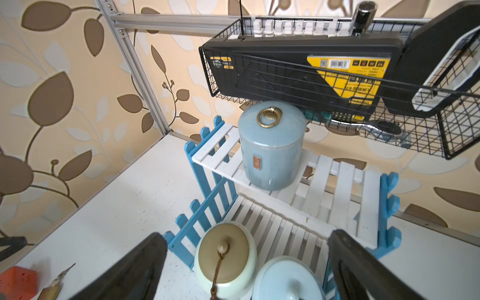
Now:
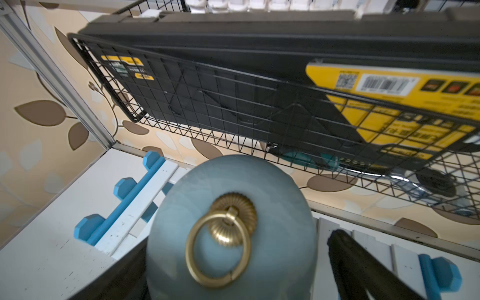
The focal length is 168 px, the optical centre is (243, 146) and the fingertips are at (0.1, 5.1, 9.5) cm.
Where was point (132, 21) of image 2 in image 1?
[229, 41]
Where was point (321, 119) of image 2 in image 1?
[316, 84]
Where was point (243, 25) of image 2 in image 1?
[281, 41]
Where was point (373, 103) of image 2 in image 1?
[336, 72]
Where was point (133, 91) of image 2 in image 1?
[219, 75]
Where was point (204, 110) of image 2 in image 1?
[256, 84]
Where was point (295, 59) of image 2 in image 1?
[302, 54]
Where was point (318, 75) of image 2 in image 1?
[312, 61]
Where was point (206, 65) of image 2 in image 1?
[263, 59]
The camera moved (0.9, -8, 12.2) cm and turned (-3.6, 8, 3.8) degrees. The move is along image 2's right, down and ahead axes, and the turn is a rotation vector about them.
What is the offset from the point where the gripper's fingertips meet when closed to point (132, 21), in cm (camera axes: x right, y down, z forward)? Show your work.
Match in image 1: (229, 41)
Lens distortion: small
Without the rotation = (229, 41) rotated by (3.6, -8, -3.8) degrees = (196, 25)
Disparity in x = 196 - 132 = 64 px
Pixels from centre = 196 - 243 = -47 px
Depth = (focal length × move right - pixels from centre × move ahead) / disparity = (168 × 0.9 - (-47) × 12.2) / 64 = (151.2 - (-573.4)) / 64 = 724.6 / 64 = 11.3 cm
Right of the camera ≈ -7.5 cm
Down from the camera ≈ -7.8 cm
From the fingertips = (right, down, depth) - fingertips = (-7.5, -7.8, 11.3) - (0.1, 5.1, 9.5) = (-7.6, -12.9, 1.8) cm
Between the fingers? no
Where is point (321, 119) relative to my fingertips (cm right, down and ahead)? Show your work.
Match in image 1: (316, 84)
Lens distortion: small, but non-square pixels can throw off triangulation
Depth ≈ 10.8 cm
Right of the camera = (x - centre x) × depth / focal length = (321 - 243) × 10.8 / 168 = 5.0 cm
Down from the camera = (y - centre y) × depth / focal length = (119 - 146) × 10.8 / 168 = -1.7 cm
From the fingertips = (right, down, depth) - fingertips = (5.0, -1.7, 10.8) - (0.1, 5.1, 9.5) = (4.9, -6.8, 1.3) cm
Between the fingers? no
